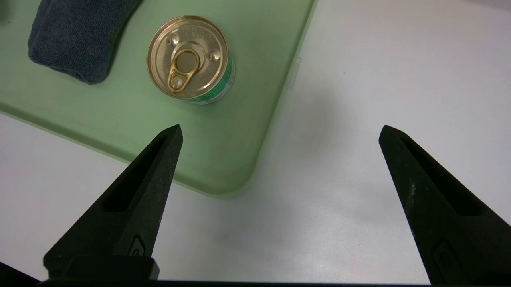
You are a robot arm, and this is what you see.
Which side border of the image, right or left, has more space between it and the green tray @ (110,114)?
right

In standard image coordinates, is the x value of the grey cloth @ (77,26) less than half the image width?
yes

